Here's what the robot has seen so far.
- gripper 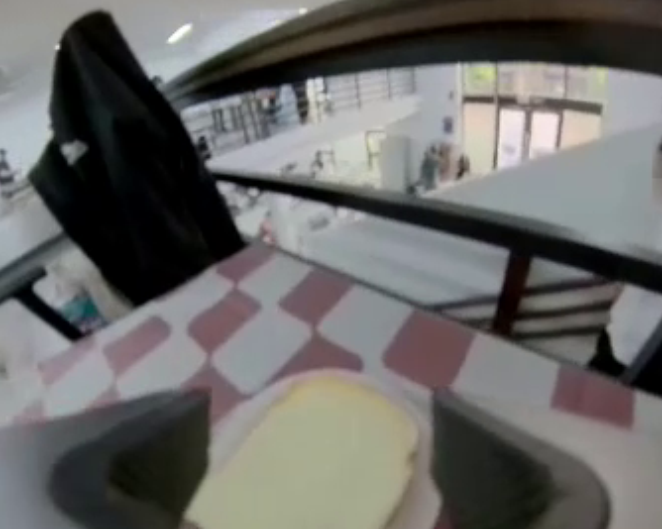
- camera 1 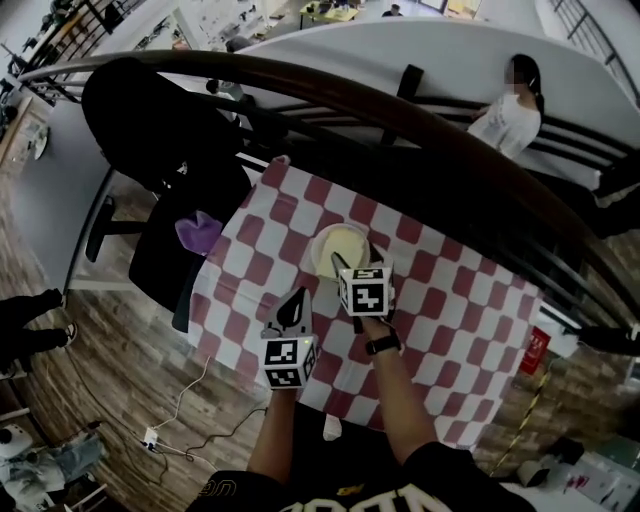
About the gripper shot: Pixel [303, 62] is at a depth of 29.7 cm.
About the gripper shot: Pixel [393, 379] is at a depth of 22.8 cm.
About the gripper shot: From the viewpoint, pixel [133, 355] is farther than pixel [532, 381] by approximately 8.4 cm.
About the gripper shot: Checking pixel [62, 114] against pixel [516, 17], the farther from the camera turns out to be pixel [62, 114].
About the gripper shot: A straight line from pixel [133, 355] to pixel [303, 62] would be 38.2 cm long.
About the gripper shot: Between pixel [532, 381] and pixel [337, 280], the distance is 22.1 cm.
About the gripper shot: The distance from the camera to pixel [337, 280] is 34.9 cm.
